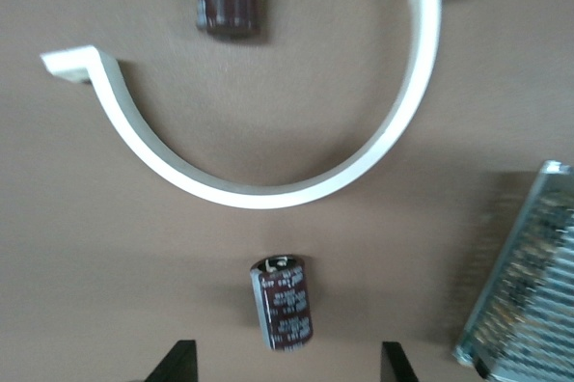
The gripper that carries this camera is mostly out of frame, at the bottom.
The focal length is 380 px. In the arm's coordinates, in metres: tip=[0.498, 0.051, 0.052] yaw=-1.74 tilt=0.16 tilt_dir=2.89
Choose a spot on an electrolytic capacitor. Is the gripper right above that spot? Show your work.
Electrolytic capacitor: pixel (282, 301)
Going straight down, the gripper lands at: (293, 323)
Offset right in the picture ~ -0.005 m
Offset up in the picture ~ 0.012 m
Picture right, in the arm's axes = (cos(yaw), sin(yaw)) = (cos(-1.74), sin(-1.74)) = (-0.168, -0.986)
Picture up, in the arm's axes = (-sin(yaw), cos(yaw)) = (0.986, -0.168)
Move = offset right * picture right + offset up * picture up = -0.005 * (-0.168, -0.986) + 0.012 * (0.986, -0.168) = (0.013, 0.003) m
New position = tip + move = (0.498, 0.051) + (0.013, 0.003) = (0.511, 0.054) m
Distance to move = sqrt(0.013**2 + 0.003**2) = 0.013 m
Lined up (within 0.02 m)? 0.013 < 0.02, so yes
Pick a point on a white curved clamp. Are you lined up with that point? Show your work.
White curved clamp: pixel (260, 197)
Going straight down, the gripper lands at: (293, 323)
Offset right in the picture ~ -0.014 m
Offset up in the picture ~ 0.069 m
Picture right, in the arm's axes = (cos(yaw), sin(yaw)) = (cos(-1.74), sin(-1.74)) = (-0.168, -0.986)
Picture up, in the arm's axes = (-sin(yaw), cos(yaw)) = (0.986, -0.168)
Move = offset right * picture right + offset up * picture up = -0.014 * (-0.168, -0.986) + 0.069 * (0.986, -0.168) = (0.070, 0.002) m
New position = tip + move = (0.498, 0.051) + (0.070, 0.002) = (0.568, 0.053) m
Distance to move = sqrt(0.070**2 + 0.002**2) = 0.070 m
Lined up (within 0.02 m)? 0.070 >= 0.02, so no
